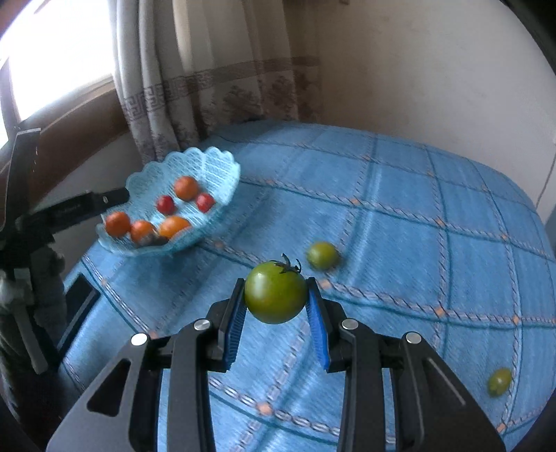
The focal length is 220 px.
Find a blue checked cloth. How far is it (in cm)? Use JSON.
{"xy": [399, 222], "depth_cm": 23.9}
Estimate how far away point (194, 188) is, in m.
0.301
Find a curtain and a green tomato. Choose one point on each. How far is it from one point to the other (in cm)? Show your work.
Curtain: at (166, 69), depth ≈ 29.6 cm
Green tomato: at (276, 292), depth ≈ 10.1 cm
Difference across the image ≈ 41.1 cm
Depth difference = 29.6 - 10.1 = 19.5 cm
Total distance = √(difference across the image² + depth difference²) = √(41.1² + 19.5²) = 45.5 cm
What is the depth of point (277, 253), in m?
0.231
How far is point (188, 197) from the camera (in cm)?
30.1
